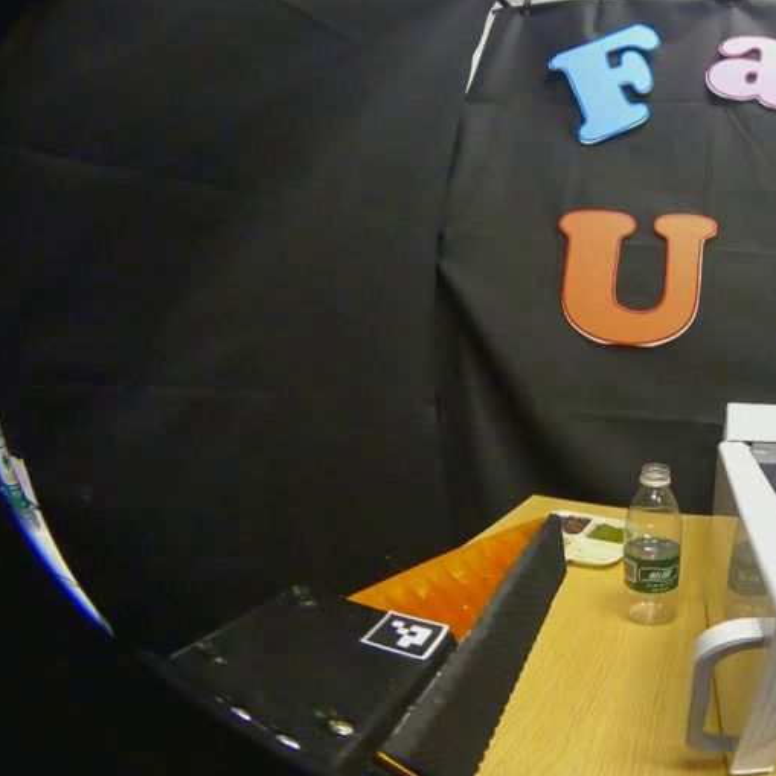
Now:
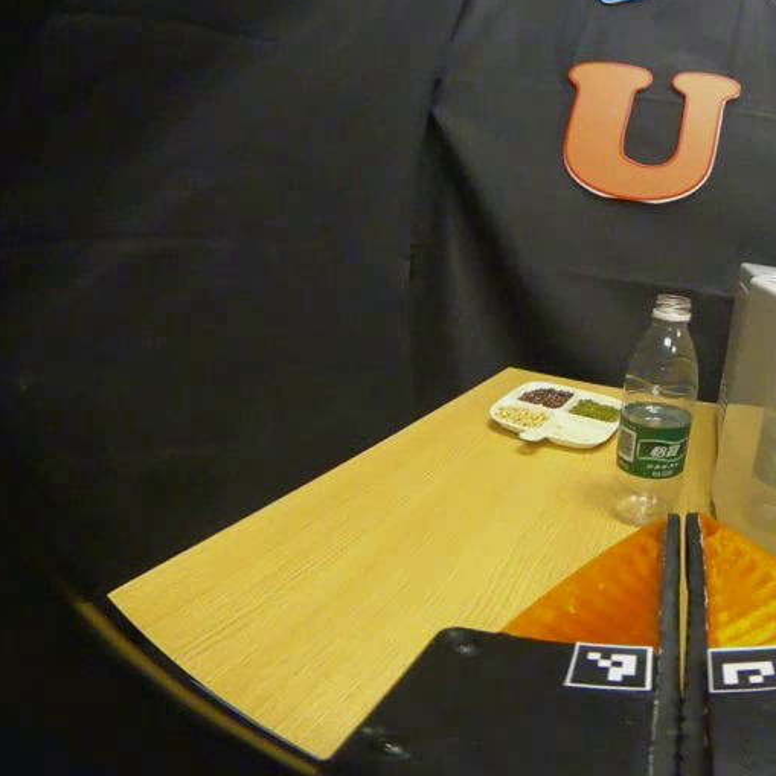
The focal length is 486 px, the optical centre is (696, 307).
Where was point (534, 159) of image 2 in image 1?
[536, 309]
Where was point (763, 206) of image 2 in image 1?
[747, 338]
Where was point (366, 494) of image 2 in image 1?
hidden
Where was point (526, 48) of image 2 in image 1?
[517, 195]
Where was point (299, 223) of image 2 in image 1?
[332, 377]
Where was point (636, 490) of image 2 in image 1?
[643, 599]
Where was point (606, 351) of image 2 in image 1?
[617, 479]
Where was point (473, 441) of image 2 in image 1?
hidden
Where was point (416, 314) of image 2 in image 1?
[445, 449]
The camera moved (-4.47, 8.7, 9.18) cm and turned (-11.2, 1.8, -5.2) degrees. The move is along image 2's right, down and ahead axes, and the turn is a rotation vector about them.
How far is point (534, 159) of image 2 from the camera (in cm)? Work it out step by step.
Same point in image 1: (536, 309)
Lens distortion: too large to triangulate
Estimated depth ≈ 76.3 cm
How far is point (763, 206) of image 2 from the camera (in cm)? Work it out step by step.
Same point in image 1: (747, 338)
Lens distortion: too large to triangulate
Estimated depth ≈ 81.9 cm
